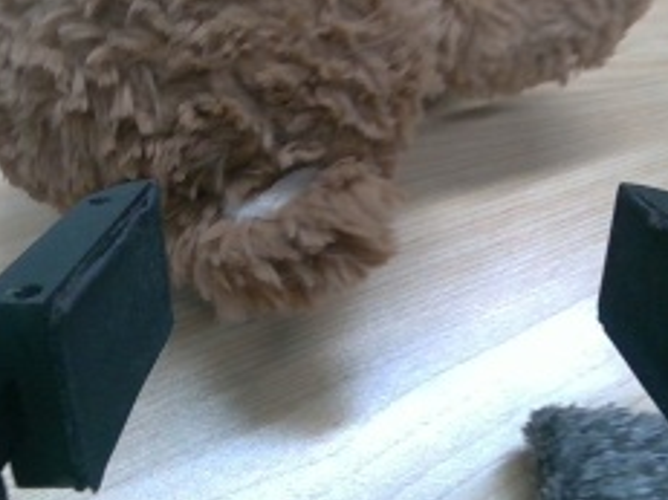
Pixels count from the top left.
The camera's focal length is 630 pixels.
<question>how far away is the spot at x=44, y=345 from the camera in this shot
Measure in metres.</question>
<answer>0.073</answer>
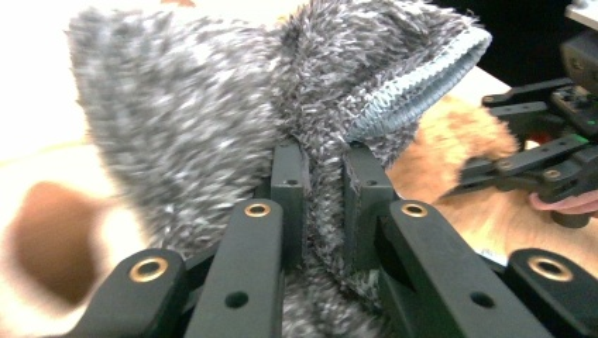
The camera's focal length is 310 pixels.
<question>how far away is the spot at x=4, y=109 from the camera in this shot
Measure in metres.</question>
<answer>0.227</answer>
